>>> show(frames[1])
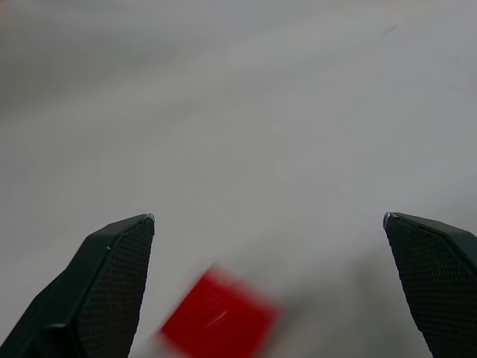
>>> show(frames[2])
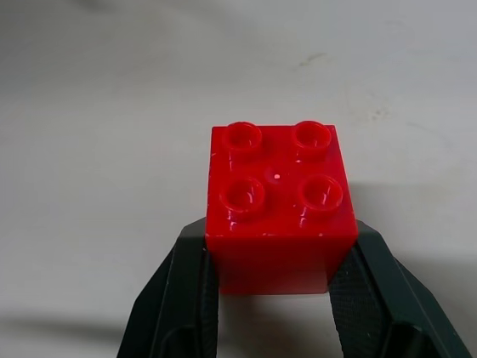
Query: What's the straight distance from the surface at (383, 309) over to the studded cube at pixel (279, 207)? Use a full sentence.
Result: The vector from the surface at (383, 309) to the studded cube at pixel (279, 207) has a length of 28mm.
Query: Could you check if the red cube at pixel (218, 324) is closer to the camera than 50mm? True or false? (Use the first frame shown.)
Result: false
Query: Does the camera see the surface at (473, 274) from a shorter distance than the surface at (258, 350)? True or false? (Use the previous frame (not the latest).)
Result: true
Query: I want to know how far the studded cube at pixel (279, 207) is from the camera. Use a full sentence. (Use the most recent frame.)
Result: The studded cube at pixel (279, 207) appears at a camera distance of 73mm.
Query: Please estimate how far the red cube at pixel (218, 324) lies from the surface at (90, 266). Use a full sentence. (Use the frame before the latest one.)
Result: The distance separating the red cube at pixel (218, 324) and the surface at (90, 266) is roughly 46mm.
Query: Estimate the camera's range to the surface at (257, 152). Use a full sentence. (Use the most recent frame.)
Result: From the lens, the surface at (257, 152) is about 82mm away.
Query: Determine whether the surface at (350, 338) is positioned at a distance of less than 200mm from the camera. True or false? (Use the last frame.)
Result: true
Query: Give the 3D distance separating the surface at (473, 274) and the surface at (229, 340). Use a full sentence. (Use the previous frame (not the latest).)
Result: The 3D distance between the surface at (473, 274) and the surface at (229, 340) comes to 63mm.
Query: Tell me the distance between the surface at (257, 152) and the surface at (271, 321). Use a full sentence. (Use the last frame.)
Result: The Euclidean distance from the surface at (257, 152) to the surface at (271, 321) measures 45mm.
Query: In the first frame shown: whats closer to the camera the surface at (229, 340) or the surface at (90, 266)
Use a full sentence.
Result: Between the surface at (229, 340) and the surface at (90, 266), the lens is nearest to the surface at (90, 266).
